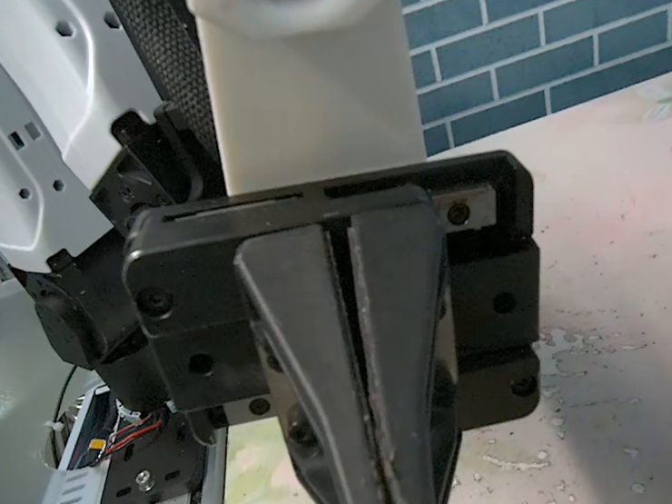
- what depth is the spot at pixel <670, 95> at
- around 0.624 m
- Compare the spot at pixel <558, 493> with the spot at pixel <451, 213>: which one is closer to the camera?
- the spot at pixel <451, 213>
- If I'm looking through this camera, how far away is the spot at pixel <239, 209>?
- around 0.144 m
- depth of the spot at pixel <146, 400>
- around 0.464 m
- is the spot at pixel <299, 192> closer than 0.093 m to the camera
Reply YES or NO.
- NO
- How far from the camera would you say the spot at pixel <78, 265> is?
- around 0.386 m
